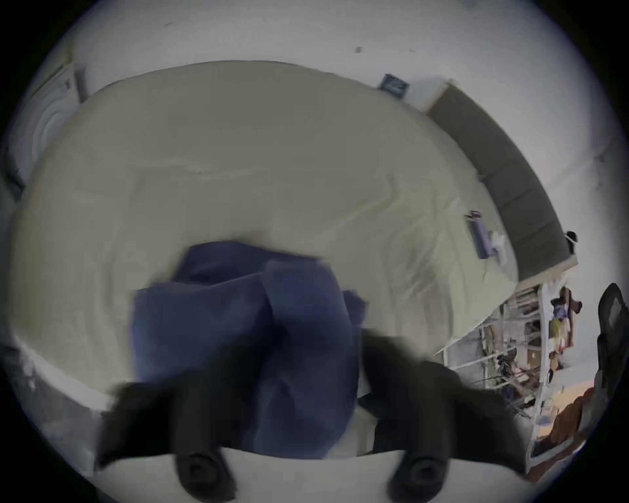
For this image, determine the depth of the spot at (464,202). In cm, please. It's roughly 45.4 cm from the lens.
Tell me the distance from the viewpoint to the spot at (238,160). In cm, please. Roughly 24.1 cm from the viewpoint.
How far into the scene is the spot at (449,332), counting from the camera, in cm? That's 26.2 cm.
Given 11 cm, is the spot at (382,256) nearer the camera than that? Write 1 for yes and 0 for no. 0
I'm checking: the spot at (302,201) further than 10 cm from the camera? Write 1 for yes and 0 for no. 1
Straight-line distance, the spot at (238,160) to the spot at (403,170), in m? 0.351 m
